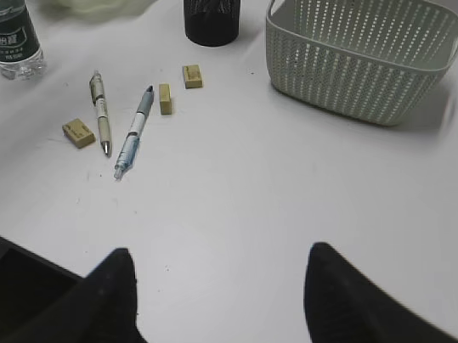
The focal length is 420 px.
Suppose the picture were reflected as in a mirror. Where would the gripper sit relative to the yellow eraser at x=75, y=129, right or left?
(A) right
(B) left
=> (B)
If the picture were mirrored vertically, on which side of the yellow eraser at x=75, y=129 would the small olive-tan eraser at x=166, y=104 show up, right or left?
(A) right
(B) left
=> (A)
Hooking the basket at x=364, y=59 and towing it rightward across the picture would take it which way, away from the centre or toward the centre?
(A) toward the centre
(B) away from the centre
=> (B)
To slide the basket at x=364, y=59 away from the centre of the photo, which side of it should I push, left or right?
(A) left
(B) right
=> (A)
